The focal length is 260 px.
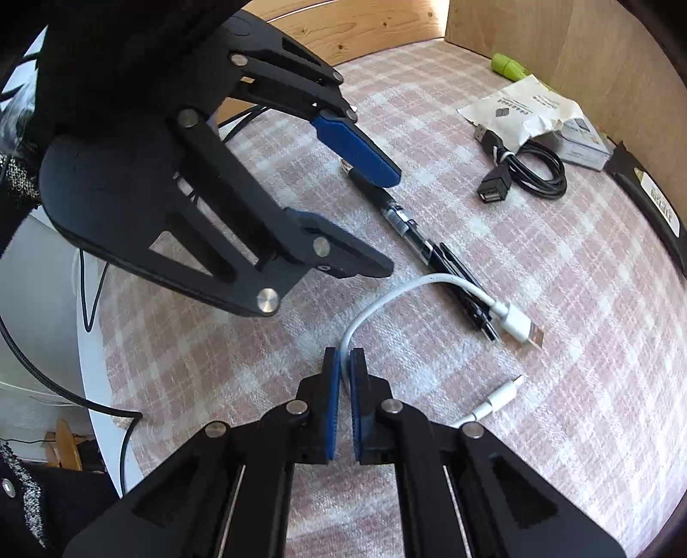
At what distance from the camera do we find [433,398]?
0.108m

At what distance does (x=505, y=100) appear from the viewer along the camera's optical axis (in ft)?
0.449

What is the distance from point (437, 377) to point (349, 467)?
59 millimetres

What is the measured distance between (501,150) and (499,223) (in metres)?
0.052

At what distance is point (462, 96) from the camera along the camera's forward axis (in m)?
0.171

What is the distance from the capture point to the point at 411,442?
0.061 meters

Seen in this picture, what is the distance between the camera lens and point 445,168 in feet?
0.486

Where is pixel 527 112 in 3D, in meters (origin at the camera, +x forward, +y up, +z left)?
(0.119, 0.121, -0.128)

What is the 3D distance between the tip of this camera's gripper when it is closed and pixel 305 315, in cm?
3.0

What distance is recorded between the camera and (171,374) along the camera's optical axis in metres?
0.138

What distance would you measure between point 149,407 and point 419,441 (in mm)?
177

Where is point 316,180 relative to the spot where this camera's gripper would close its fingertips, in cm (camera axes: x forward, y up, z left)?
(3.5, 10.7, 1.9)

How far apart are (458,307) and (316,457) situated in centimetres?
9.3

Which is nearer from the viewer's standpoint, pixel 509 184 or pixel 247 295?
pixel 247 295

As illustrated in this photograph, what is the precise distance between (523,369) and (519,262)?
0.056 meters

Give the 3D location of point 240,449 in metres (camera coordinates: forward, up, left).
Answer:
(0.062, -0.047, 0.030)

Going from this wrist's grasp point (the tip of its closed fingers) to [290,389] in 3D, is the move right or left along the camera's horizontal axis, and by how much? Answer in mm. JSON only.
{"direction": "left", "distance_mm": 27}

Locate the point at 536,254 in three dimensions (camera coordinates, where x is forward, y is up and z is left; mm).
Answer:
(118, 18, -107)

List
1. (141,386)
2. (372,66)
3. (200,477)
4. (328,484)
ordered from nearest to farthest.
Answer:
(200,477), (328,484), (141,386), (372,66)

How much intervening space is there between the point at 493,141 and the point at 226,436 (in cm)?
20.5

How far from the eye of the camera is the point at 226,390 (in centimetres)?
12.8

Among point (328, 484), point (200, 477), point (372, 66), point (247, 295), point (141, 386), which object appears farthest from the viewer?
point (372, 66)

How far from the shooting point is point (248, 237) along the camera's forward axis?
0.078m

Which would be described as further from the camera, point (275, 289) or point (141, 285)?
point (141, 285)

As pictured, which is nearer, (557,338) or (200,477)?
(200,477)

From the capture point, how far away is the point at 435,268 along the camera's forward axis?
0.417ft

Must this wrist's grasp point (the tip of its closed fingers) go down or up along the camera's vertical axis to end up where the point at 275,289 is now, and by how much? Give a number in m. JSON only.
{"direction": "up", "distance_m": 0.035}
